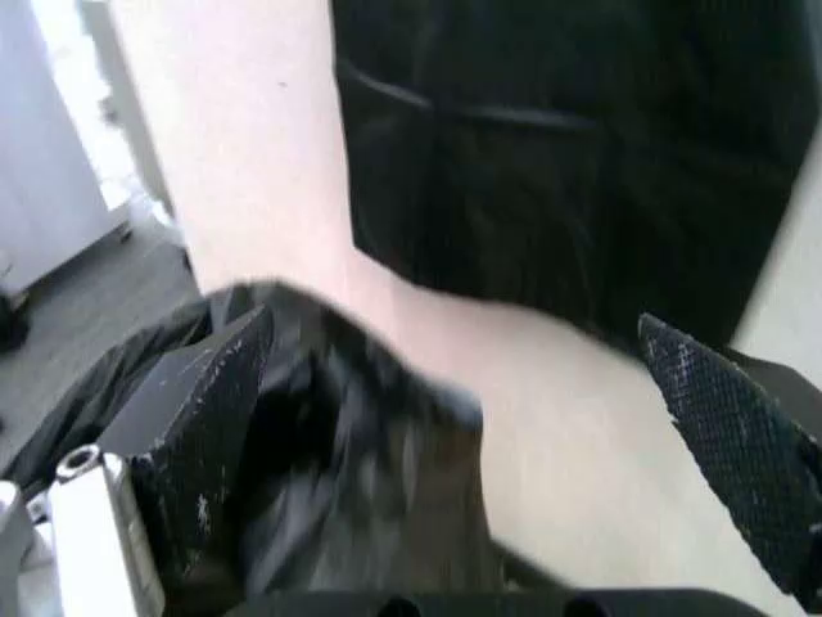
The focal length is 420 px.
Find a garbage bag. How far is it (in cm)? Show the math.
Pixel: (586, 163)
Edge pixels: (349, 175), (795, 175)
Apparent span = 795 - 349 = 446 px
True span: about 29.8 cm
Distance = focal length * true span / apparent span = 420 * 29.8 / 446 = 28.1 cm
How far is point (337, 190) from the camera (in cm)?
46.6
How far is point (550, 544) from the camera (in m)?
0.564
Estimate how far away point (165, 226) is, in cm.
110.8
